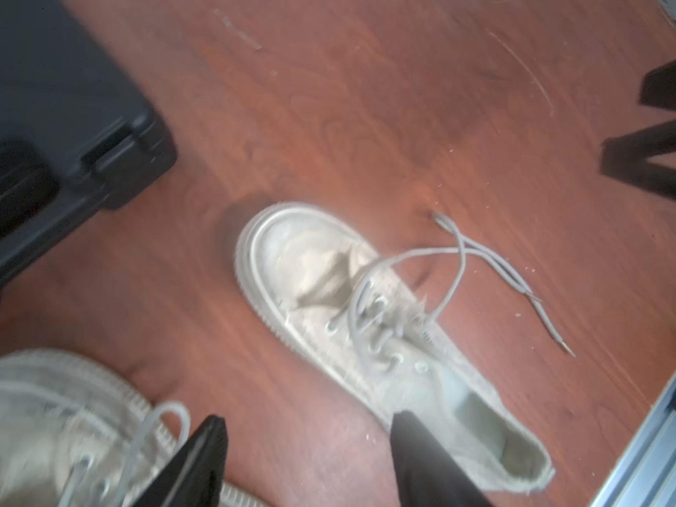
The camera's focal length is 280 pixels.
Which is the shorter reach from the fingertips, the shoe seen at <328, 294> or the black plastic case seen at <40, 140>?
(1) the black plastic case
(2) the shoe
(2)
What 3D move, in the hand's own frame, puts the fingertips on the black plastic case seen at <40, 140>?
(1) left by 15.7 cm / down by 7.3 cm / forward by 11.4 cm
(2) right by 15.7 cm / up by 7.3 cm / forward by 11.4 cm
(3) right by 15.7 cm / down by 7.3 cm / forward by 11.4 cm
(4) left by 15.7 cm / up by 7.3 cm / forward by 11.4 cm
(4)
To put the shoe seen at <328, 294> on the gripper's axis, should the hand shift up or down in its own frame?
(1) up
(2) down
(2)
